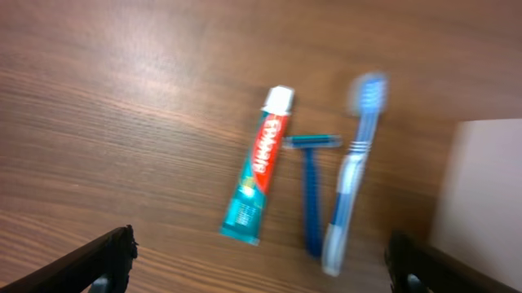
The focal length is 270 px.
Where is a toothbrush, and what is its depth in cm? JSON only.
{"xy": [369, 89], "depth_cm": 22.9}
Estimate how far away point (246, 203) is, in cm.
24.1
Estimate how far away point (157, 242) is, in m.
0.258
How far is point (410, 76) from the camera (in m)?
0.248
